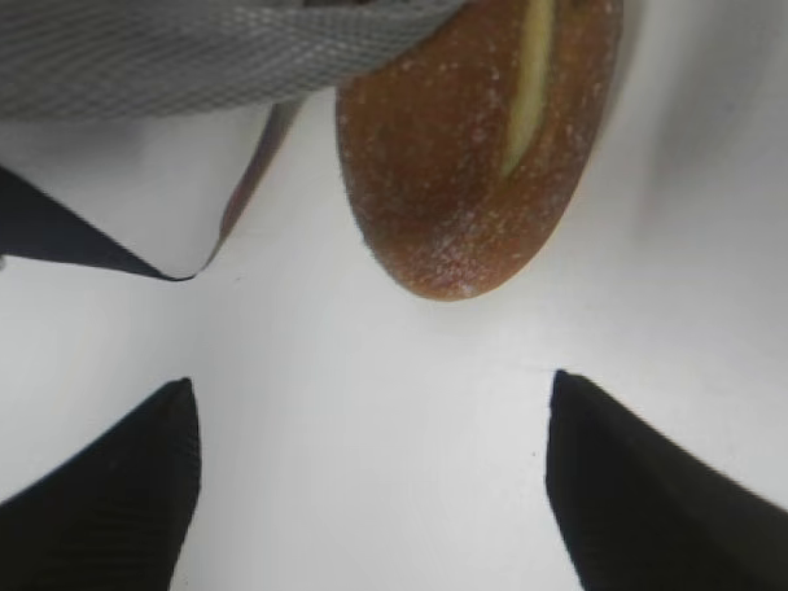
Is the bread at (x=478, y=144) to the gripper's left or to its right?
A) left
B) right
B)
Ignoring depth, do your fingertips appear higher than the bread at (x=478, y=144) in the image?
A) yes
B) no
B)
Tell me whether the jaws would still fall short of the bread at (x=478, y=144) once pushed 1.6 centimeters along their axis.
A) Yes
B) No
A)
